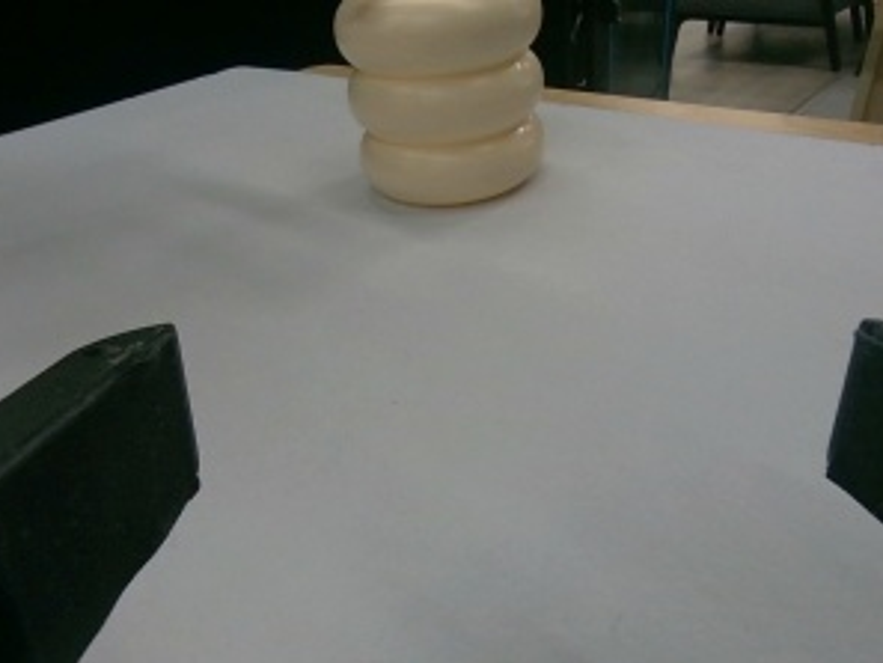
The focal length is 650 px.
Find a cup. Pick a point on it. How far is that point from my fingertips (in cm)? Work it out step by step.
Where the fingertips would meet: pixel (516, 406), depth ≈ 11.2 cm
Cup: pixel (441, 102), depth ≈ 30.4 cm
Forward = object depth − fingertip depth = 30.4 − 11.2 = 19.2 cm
Right of the fingertips ≈ -2.0 cm
Down from the fingertips ≈ -12.9 cm
Total distance = √(forward² + right² + down²) = √(19.2² + (-2.0)² + (-12.9)²) = 23.2 cm
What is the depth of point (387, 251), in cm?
30.7
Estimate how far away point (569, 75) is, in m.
1.591
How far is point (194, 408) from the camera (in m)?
0.223
